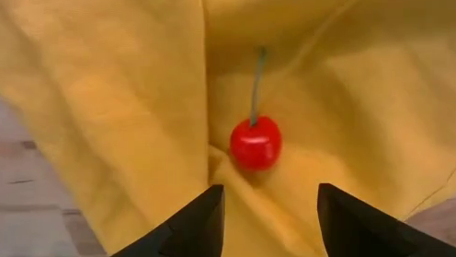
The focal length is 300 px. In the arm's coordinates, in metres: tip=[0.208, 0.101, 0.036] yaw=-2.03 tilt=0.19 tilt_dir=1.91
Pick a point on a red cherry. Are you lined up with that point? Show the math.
Red cherry: pixel (256, 140)
Going straight down, the gripper lands at: (278, 153)
Gap right in the image ≈ -0.011 m
Gap up in the image ≈ 0.006 m
Image right, in the arm's axes = (cos(yaw), sin(yaw)) = (cos(-2.03), sin(-2.03)) = (-0.443, -0.896)
Image up, in the arm's axes = (-sin(yaw), cos(yaw)) = (0.896, -0.443)
Move = gap right × image right + gap up × image up = -0.011 × (-0.443, -0.896) + 0.006 × (0.896, -0.443) = (0.010, 0.007) m
Target = tip + move = (0.208, 0.101) + (0.010, 0.007) = (0.218, 0.108) m
Length of the move = √(0.010² + 0.007²) = 0.012 m
Lined up (within 0.02 m)? 0.012 < 0.02, so yes
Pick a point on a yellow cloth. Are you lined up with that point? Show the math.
Yellow cloth: pixel (119, 55)
Going straight down, the gripper lands at: (278, 153)
Gap right in the image ≈ -0.066 m
Gap up in the image ≈ 0.042 m
Image right, in the arm's axes = (cos(yaw), sin(yaw)) = (cos(-2.03), sin(-2.03)) = (-0.443, -0.896)
Image up, in the arm's axes = (-sin(yaw), cos(yaw)) = (0.896, -0.443)
Move = gap right × image right + gap up × image up = -0.066 × (-0.443, -0.896) + 0.042 × (0.896, -0.443) = (0.067, 0.041) m
Target = tip + move = (0.208, 0.101) + (0.067, 0.041) = (0.275, 0.142) m
Length of the move = √(0.067² + 0.041²) = 0.079 m
Lined up (within 0.02 m)? 0.079 ≥ 0.02, so no
